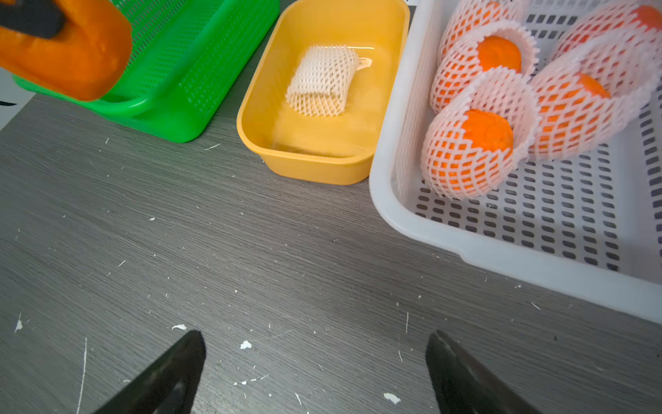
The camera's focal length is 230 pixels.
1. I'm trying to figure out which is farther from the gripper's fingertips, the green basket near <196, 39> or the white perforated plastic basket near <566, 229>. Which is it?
the green basket
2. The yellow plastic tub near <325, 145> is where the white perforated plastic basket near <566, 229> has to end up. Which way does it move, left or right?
left
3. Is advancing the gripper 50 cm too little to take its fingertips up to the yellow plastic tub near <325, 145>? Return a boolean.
false
